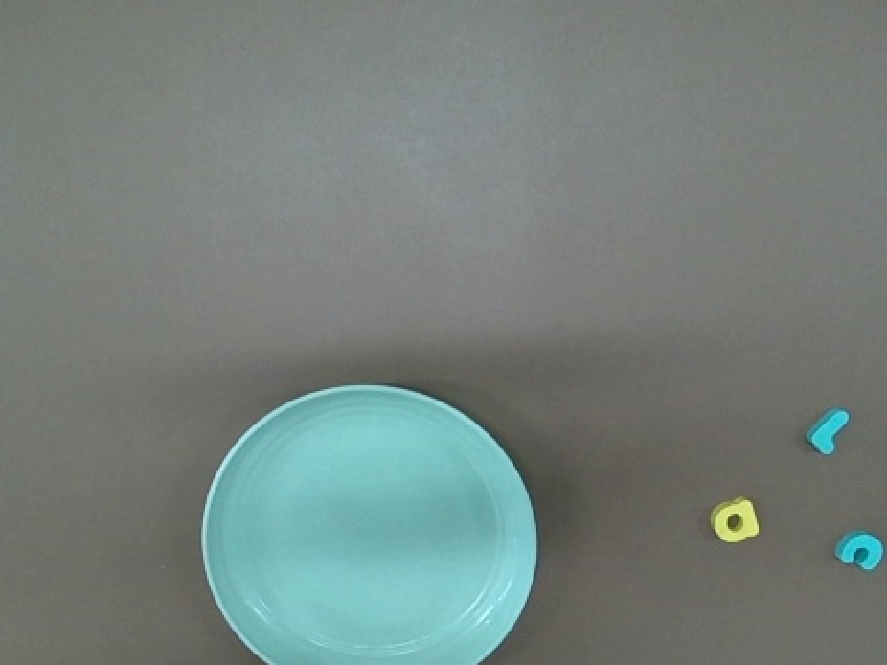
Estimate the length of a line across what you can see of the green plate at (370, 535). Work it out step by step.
True size ≈ 19.6 cm
Opposite edges: (202, 541), (535, 541)
Apparent size = 535 - 202 = 333 px
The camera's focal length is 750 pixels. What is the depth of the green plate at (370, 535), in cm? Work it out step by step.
Depth = focal length × true size / apparent size = 750 × 19.6 / 333 = 44.1 cm
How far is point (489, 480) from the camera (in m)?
0.442
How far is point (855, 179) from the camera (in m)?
0.407
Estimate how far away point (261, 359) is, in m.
0.437
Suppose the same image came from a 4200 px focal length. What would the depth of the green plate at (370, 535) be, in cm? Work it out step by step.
Depth = focal length × true size / apparent size = 4200 × 19.6 / 333 = 247.2 cm
